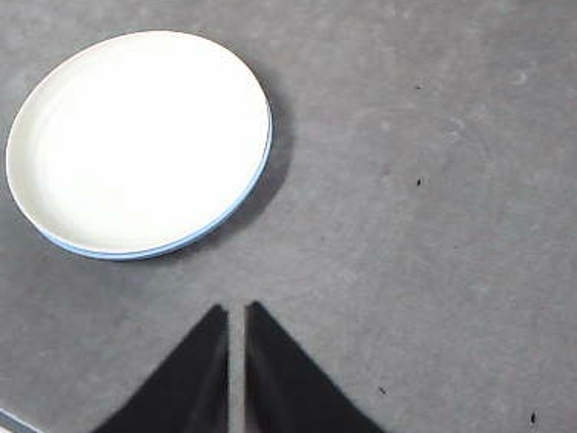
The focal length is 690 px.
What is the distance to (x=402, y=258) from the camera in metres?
0.46

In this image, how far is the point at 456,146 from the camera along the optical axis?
50.0 centimetres

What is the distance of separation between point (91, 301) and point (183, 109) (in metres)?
0.17

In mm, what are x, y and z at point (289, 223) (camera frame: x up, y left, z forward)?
(-5, 0, 487)

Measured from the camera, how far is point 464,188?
0.48 meters

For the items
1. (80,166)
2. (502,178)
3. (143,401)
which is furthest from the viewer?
(80,166)

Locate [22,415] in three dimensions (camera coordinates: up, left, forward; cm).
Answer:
(-12.7, 17.1, 44.5)

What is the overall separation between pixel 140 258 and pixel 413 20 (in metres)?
0.29

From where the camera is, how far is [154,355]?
1.488 feet

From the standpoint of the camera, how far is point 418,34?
1.838ft

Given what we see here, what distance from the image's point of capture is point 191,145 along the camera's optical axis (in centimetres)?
52.4

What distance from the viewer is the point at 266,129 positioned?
50.4 cm

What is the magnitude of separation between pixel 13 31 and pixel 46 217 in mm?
247

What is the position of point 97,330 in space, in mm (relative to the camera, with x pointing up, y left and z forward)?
(-77, 129, 468)

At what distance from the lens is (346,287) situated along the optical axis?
1.500 feet

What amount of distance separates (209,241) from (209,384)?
399mm

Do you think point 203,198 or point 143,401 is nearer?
point 143,401

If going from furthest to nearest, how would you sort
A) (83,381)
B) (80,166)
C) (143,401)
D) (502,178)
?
1. (80,166)
2. (502,178)
3. (83,381)
4. (143,401)

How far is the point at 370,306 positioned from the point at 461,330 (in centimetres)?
5.5

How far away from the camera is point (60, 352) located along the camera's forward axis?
1.523ft

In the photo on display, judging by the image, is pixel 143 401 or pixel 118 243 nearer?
pixel 143 401

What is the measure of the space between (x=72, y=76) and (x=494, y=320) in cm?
37.8

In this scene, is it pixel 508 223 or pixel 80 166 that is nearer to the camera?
pixel 508 223
